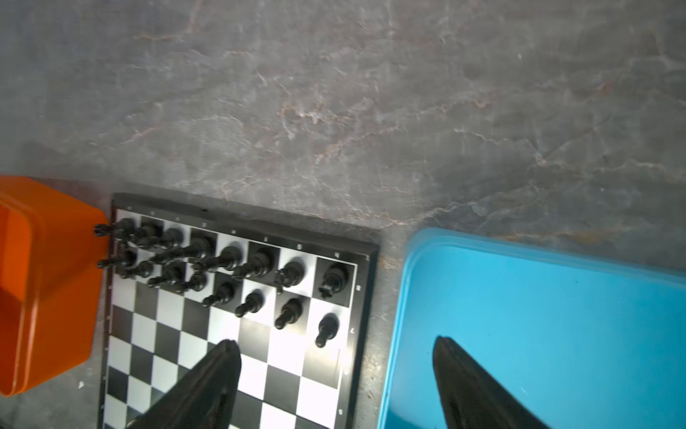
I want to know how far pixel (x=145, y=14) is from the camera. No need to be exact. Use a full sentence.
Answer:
Along the camera's viewing axis, pixel (x=145, y=14) is 25 cm out.
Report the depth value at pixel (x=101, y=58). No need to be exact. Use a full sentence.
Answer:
Seen from the camera, pixel (x=101, y=58) lies at a depth of 27 cm.
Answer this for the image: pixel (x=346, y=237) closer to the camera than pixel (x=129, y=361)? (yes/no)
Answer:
Yes
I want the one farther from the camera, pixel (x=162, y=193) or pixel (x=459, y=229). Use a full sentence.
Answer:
Given pixel (x=162, y=193) and pixel (x=459, y=229), the farther one from the lens is pixel (x=162, y=193).
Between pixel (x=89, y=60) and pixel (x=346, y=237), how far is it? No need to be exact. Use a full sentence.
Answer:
A string stretched from pixel (x=346, y=237) to pixel (x=89, y=60) would measure 35 cm.
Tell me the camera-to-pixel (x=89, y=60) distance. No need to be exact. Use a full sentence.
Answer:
Pixel (x=89, y=60) appears at a camera distance of 27 cm.
